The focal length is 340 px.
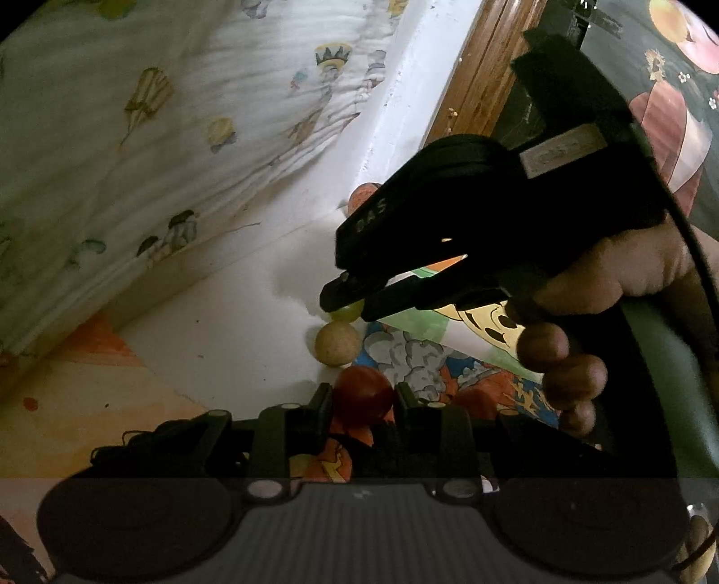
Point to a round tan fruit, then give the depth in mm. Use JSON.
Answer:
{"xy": [337, 344], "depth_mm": 186}

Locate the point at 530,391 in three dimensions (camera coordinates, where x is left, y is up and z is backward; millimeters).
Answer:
(-128, -61, -227)

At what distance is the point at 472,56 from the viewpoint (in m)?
0.316

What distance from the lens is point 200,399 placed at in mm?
141

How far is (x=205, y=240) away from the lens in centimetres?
20.2

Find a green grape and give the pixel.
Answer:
[348, 311]

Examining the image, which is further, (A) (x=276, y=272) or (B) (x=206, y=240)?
(A) (x=276, y=272)

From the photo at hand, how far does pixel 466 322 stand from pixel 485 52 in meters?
0.346

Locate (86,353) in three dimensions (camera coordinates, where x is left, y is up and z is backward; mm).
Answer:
(127, -19, -114)

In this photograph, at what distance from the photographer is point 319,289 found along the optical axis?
0.837ft

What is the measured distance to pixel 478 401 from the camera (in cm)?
18.1

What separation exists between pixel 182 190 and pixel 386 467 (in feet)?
0.532

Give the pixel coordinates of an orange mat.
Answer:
[81, 404]

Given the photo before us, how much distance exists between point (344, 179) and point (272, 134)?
0.785 ft

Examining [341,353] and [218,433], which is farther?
[341,353]

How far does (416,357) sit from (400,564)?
188 mm

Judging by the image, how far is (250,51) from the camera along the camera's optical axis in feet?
0.383

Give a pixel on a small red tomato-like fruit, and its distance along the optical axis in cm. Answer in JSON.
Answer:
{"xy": [362, 395], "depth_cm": 15.1}

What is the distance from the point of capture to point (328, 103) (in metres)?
0.195

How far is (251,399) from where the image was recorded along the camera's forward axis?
0.505 feet

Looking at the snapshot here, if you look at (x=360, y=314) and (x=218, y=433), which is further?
(x=360, y=314)
